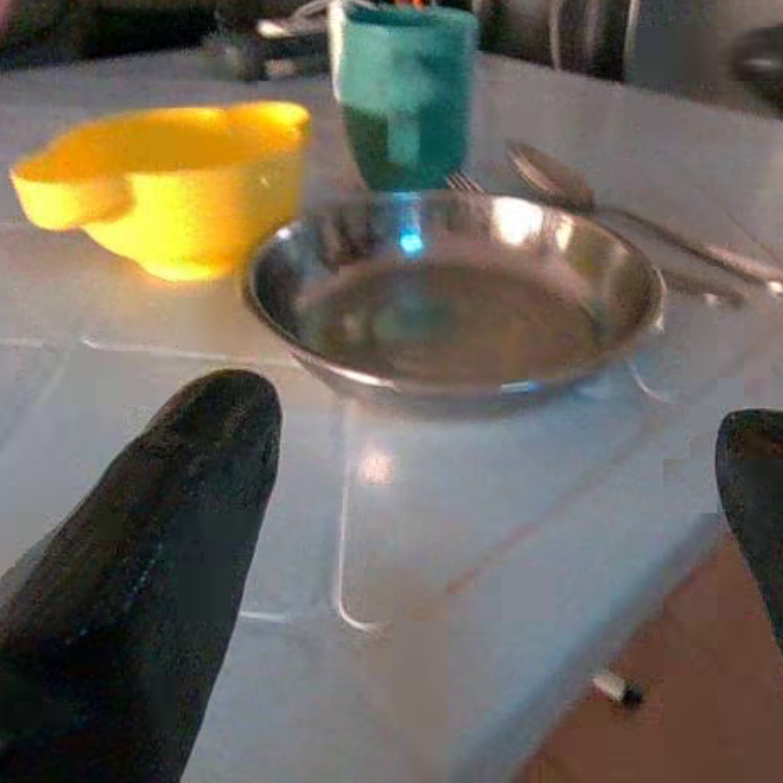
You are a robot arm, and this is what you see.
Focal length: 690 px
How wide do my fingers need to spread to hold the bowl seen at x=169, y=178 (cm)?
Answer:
11.1 centimetres
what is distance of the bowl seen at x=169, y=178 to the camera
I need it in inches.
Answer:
10.7 inches
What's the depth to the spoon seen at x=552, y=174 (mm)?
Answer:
406 millimetres
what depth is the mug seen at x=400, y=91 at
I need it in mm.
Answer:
352 millimetres
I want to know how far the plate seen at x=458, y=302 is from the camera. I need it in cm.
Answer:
30.3 centimetres
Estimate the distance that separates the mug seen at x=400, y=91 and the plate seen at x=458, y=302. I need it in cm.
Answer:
12.7 centimetres
